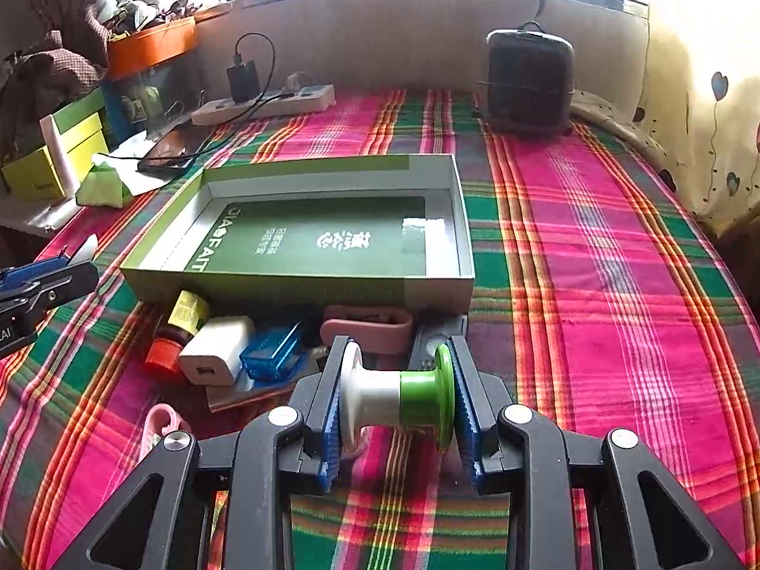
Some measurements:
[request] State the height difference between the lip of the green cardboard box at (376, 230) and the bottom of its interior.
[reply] 33mm.
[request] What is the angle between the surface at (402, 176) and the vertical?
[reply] 4 degrees.
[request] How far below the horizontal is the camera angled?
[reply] 46 degrees.
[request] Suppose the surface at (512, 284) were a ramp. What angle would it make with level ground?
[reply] 0 degrees.
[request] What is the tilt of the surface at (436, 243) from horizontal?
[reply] 1 degree.
